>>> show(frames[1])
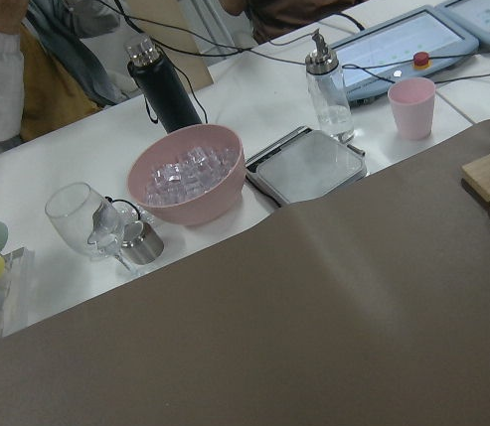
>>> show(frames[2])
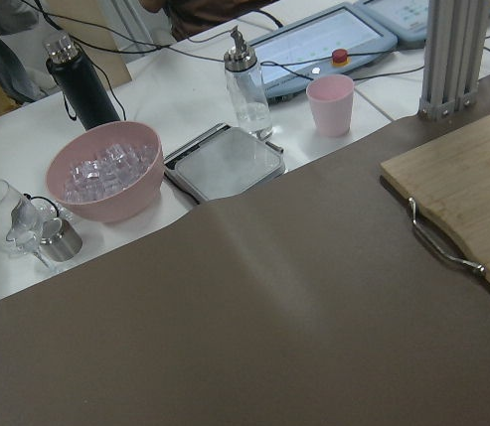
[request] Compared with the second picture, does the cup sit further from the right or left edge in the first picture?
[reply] left
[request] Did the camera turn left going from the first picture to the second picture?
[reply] no
